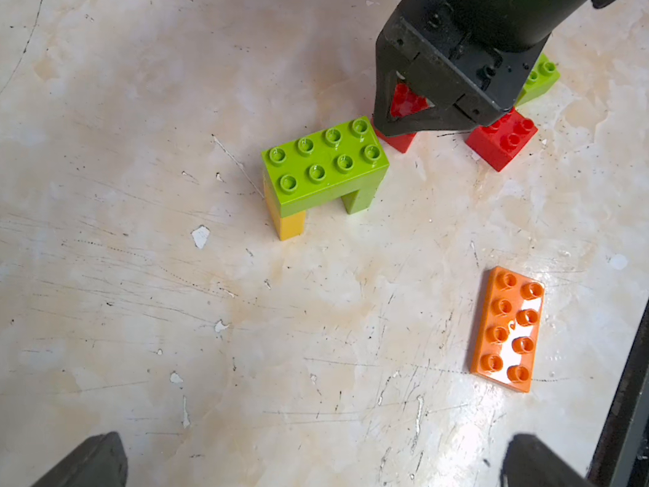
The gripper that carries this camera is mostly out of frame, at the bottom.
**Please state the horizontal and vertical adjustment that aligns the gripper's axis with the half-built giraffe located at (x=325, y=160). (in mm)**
Adjust 11mm right and 18mm up.

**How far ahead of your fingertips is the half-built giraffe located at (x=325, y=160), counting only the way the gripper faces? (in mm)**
That'd be 149mm.

